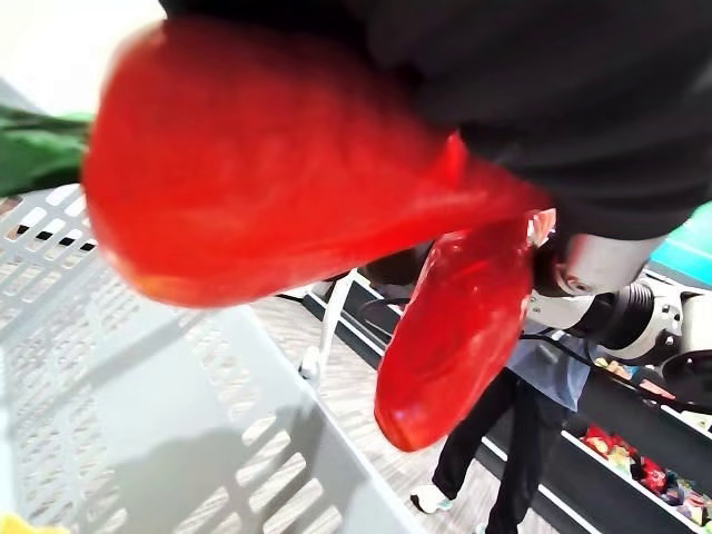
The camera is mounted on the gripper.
Query: Point <412, 406> and the basket wall seen at <111, 366>: which of them is farther from the lens? Reply in plain English.
Result: I'd go with the basket wall seen at <111, 366>.
Query: Point <482, 273> and point <685, 205>: which of them is farther from the lens? Reply in plain English.
Result: I'd go with point <482, 273>.
Query: Point <259, 138> and point <274, 394>: which of them is farther from the lens? Reply in plain English.
Result: I'd go with point <274, 394>.
Query: Point <259, 283> and point <33, 388>: which of them is farther from the lens? Reply in plain English.
Result: I'd go with point <33, 388>.
Query: What is the direct line distance between point <259, 138> and the basket wall seen at <111, 366>? (in cm) Reply in plain English.
Result: I'd say 22.5 centimeters.
Query: Estimate, in the real 3D scene, the distance from point <482, 273> to point <685, 205>. (in cm) Reply in plain English.
Result: It comes to 4.2 centimeters.
